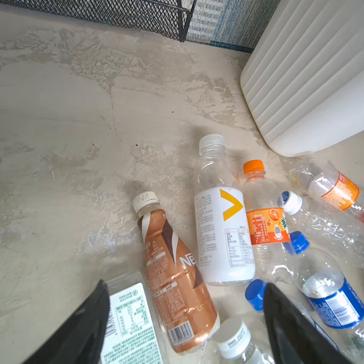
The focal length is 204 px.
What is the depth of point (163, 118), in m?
0.337
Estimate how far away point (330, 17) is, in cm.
22.0
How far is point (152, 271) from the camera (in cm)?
22.5
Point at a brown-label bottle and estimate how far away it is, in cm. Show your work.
Pixel: (177, 273)
Edges: (147, 280), (195, 260)
Size in the image = √((195 − 147)² + (280 − 260)²) = 52 px
Physical size ≈ 5.6 cm
Distance from the camera = focal length × physical size / size in the image = 204 × 5.6 / 52 = 22.0 cm
